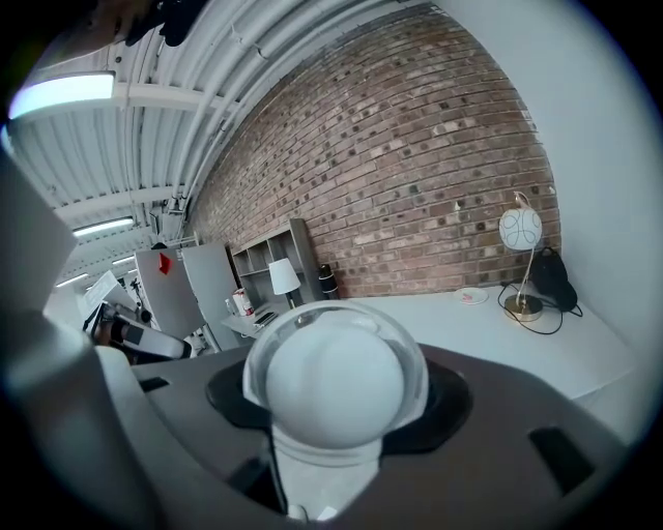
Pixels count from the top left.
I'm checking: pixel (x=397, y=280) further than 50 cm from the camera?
yes
